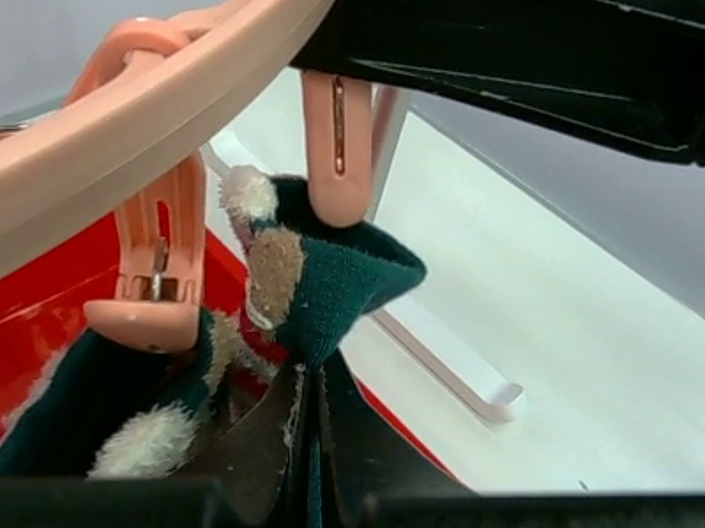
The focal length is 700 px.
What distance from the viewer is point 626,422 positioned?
558 millimetres

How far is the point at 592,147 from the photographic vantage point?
72.1cm

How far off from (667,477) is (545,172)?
354 millimetres

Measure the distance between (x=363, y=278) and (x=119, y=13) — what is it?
65.3cm

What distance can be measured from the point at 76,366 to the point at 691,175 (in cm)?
66.6

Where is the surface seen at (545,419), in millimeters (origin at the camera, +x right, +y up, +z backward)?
(149, -121, -543)

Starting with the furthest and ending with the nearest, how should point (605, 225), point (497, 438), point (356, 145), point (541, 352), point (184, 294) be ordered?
point (605, 225), point (541, 352), point (497, 438), point (356, 145), point (184, 294)

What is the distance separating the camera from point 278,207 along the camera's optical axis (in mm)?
149

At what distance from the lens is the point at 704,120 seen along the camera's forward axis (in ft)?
0.414

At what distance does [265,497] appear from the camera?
2.88 inches

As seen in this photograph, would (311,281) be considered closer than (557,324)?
Yes

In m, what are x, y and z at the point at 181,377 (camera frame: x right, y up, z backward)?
(-0.034, -0.022, -0.136)

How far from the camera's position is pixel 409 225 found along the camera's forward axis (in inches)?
25.85

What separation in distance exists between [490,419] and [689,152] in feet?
1.378

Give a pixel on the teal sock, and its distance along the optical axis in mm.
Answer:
(334, 281), 133 mm

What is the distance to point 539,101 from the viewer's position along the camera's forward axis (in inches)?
5.33

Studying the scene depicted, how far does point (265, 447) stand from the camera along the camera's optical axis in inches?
3.58

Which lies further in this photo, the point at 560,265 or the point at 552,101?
the point at 560,265
